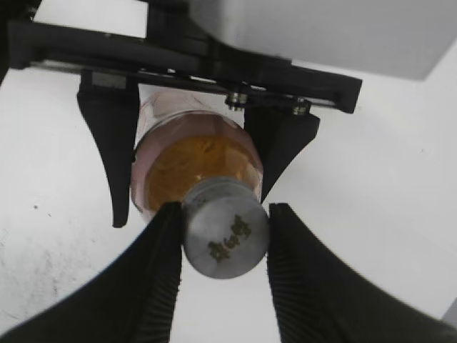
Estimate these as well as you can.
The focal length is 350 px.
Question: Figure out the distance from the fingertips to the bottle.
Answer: 0.030 meters

